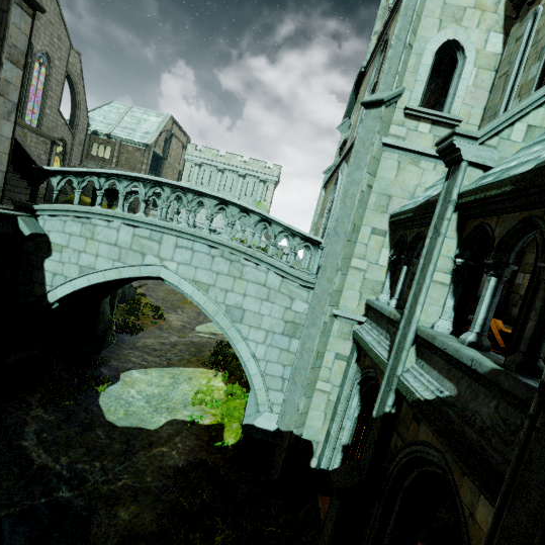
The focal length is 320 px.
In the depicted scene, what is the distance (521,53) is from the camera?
7.62 metres

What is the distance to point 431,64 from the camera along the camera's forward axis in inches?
341

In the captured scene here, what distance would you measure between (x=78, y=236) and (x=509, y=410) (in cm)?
1055

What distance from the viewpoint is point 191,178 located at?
155 ft

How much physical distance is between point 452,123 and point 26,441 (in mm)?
14159

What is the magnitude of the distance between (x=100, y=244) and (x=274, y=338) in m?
5.88

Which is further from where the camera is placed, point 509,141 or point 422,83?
point 422,83

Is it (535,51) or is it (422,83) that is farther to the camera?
(422,83)

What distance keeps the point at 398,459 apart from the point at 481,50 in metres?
9.97

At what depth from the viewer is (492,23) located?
8.60 m

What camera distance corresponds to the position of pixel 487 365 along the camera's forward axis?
12.5 feet

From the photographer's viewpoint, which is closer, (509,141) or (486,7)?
(509,141)

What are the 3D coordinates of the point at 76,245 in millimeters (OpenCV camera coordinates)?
(-5881, -805, 9471)

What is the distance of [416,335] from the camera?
5.74 m

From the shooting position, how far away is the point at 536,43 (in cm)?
718

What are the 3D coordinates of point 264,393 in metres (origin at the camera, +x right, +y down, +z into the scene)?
(-0.26, 3.65, 9.64)

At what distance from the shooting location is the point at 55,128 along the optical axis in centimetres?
3279

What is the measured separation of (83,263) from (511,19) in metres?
13.3

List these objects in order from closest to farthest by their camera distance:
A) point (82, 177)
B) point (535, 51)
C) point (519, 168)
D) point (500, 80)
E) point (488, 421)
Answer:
point (488, 421) < point (519, 168) < point (535, 51) < point (500, 80) < point (82, 177)

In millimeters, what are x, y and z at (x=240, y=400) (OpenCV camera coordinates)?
(-1311, 5119, 12726)

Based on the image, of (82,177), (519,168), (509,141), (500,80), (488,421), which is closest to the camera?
(488,421)

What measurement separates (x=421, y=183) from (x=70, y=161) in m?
39.5

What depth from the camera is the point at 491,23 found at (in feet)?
28.2
